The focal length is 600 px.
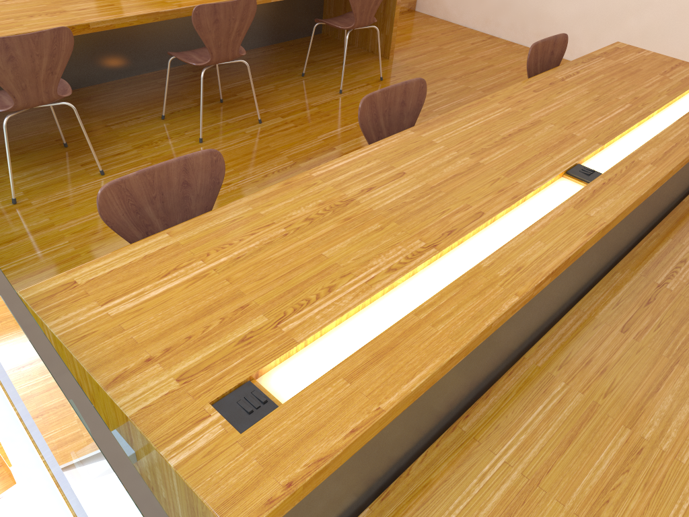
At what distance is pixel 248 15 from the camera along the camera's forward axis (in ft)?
9.96

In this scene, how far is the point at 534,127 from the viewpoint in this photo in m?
2.22

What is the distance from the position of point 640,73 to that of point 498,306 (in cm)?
204

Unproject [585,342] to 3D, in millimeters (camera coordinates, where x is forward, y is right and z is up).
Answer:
(1771, 716, -249)

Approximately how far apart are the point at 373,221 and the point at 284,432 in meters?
0.72

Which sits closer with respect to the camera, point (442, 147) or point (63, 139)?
point (442, 147)

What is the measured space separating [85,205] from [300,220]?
4.80 feet

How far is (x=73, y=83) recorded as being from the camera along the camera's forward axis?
3574mm

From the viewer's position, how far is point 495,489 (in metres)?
1.36

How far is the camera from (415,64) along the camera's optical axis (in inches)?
175

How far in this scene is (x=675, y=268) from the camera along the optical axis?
2.11 m

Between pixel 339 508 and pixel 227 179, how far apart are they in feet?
6.57

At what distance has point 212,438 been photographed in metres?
1.04

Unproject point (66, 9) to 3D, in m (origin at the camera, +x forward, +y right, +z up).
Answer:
(2.88, -1.34, 1.20)

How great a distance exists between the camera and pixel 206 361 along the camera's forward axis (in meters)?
1.18

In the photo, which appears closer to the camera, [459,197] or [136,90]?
[459,197]

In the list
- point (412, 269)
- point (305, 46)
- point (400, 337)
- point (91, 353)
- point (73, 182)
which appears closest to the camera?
point (91, 353)

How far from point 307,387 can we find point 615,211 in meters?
1.15

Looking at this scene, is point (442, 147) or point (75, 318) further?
point (442, 147)

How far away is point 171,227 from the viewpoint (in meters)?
1.69

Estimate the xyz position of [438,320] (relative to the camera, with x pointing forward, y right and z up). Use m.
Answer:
(1.33, 0.21, -0.14)

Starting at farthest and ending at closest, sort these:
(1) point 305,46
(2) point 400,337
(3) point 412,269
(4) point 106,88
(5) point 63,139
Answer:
(1) point 305,46 → (4) point 106,88 → (5) point 63,139 → (3) point 412,269 → (2) point 400,337

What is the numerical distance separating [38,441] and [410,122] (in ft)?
5.42
